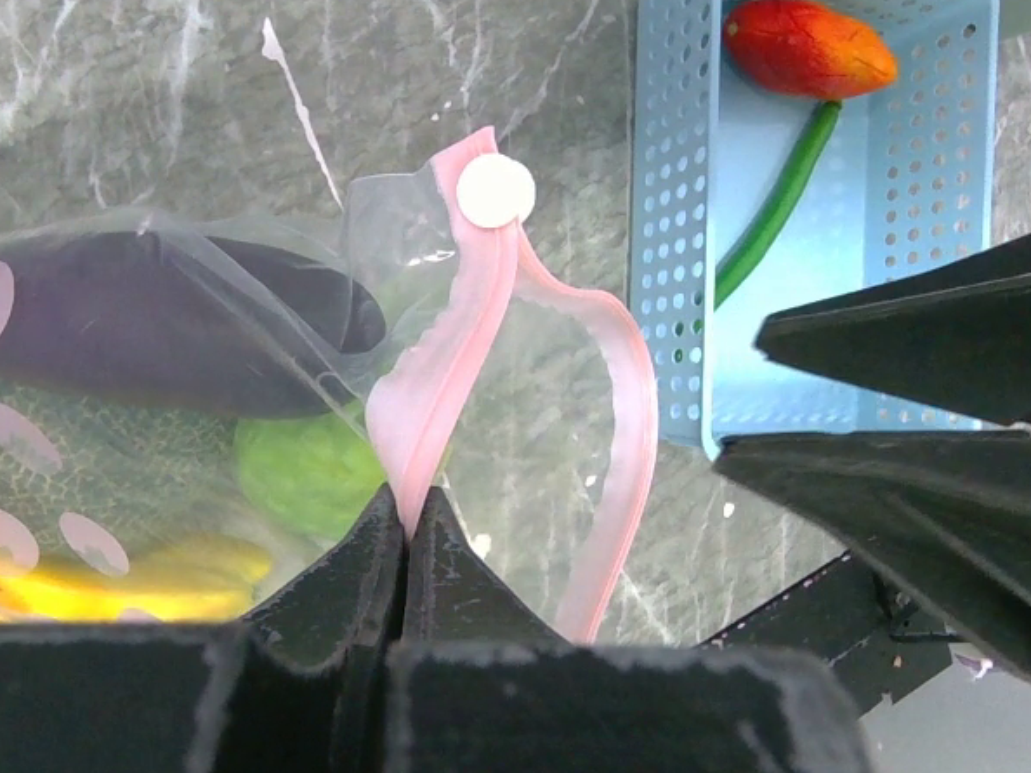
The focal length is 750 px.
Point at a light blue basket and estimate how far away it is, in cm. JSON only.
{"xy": [891, 218], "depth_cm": 50.0}
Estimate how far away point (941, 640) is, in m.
0.55
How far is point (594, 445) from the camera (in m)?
0.45
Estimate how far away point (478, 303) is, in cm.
14.7
